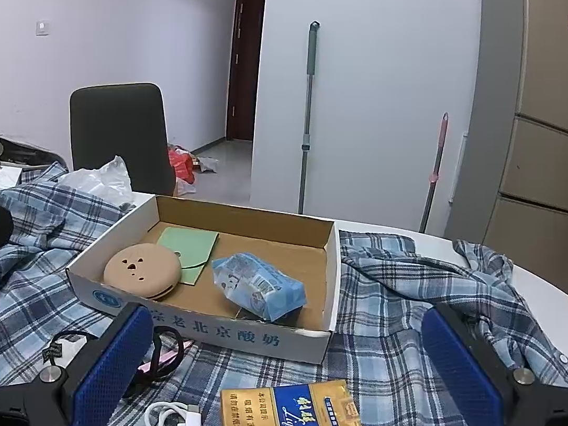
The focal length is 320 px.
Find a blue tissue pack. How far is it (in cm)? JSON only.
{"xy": [260, 288], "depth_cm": 24.5}
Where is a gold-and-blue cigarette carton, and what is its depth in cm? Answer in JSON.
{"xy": [294, 421], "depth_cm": 17.1}
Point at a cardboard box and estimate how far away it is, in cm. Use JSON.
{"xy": [202, 326], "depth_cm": 23.3}
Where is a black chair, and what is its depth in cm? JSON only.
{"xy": [121, 138], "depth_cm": 100.6}
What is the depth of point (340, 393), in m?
0.193
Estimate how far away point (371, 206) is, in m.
1.442
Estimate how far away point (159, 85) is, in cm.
255.5
